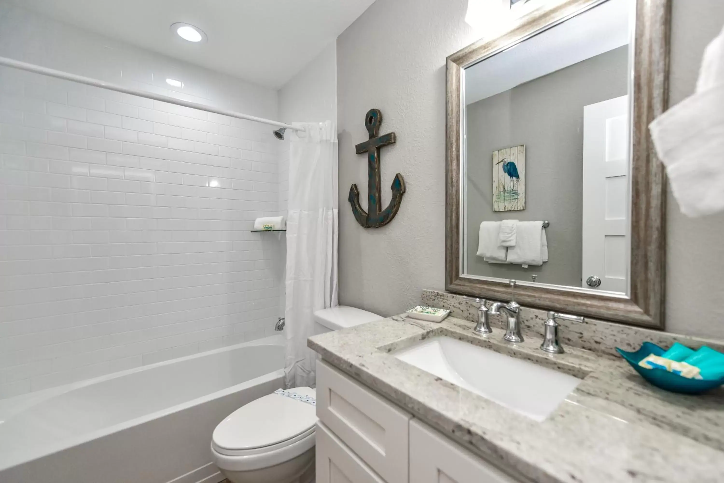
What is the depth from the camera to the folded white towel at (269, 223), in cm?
229.1
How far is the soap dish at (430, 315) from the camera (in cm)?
116.2
